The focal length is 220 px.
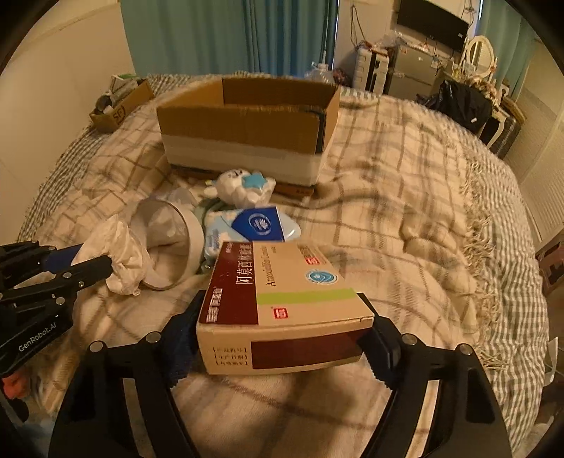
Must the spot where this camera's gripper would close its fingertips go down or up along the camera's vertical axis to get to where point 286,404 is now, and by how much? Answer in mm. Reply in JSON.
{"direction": "down", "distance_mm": 57}

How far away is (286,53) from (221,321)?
254.5 cm

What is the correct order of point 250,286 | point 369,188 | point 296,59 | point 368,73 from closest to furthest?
point 250,286, point 369,188, point 368,73, point 296,59

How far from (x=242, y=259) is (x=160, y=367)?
0.089 meters

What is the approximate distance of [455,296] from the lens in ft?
0.658

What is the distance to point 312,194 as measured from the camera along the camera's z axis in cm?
27.2

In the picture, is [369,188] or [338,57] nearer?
[369,188]

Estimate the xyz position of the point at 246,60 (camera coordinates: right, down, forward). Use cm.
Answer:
(-37.3, -189.6, 177.2)

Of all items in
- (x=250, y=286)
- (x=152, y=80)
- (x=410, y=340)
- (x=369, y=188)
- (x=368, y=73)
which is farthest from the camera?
(x=368, y=73)

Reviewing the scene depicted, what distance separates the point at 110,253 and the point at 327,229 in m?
0.222

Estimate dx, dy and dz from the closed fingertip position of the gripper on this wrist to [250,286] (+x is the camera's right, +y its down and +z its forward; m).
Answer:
(-0.017, -0.011, -0.021)

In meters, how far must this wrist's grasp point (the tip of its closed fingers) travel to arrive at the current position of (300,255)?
0.030

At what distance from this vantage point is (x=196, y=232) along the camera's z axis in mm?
193

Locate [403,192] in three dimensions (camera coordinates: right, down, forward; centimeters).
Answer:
(18.2, -6.5, 28.4)

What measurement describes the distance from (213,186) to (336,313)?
0.686ft

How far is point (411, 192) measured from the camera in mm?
283

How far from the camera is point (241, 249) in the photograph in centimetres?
15.2

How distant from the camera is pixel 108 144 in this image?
0.344 metres

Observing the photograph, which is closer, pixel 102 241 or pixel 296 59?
pixel 102 241

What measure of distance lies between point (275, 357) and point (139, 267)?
134 mm

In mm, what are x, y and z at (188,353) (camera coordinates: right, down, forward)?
(-37, 48, 72)

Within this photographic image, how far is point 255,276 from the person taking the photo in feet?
0.388

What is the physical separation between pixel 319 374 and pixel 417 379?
72mm

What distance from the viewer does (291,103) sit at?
339mm

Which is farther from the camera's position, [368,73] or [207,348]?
[368,73]

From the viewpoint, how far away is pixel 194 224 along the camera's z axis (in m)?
0.195

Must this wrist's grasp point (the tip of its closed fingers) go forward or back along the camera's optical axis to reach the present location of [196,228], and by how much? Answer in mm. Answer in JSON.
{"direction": "forward", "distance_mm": 65}
